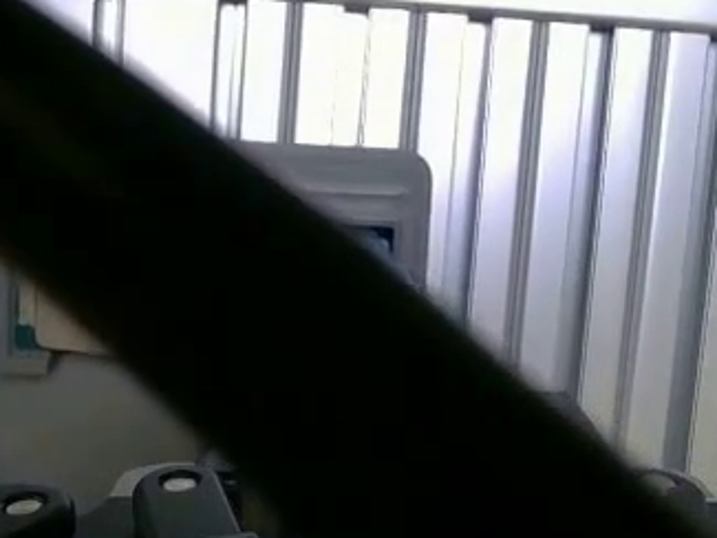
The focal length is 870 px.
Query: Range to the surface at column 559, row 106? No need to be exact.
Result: roughly 0.28 m
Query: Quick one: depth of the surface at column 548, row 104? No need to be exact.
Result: roughly 0.28 m
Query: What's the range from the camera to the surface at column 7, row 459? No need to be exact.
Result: roughly 0.28 m
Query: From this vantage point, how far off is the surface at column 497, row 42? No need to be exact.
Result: roughly 0.28 m
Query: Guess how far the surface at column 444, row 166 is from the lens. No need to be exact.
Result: roughly 0.28 m
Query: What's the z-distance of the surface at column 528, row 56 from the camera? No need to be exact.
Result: roughly 0.28 m
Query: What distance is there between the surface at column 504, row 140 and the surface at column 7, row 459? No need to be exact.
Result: roughly 0.19 m
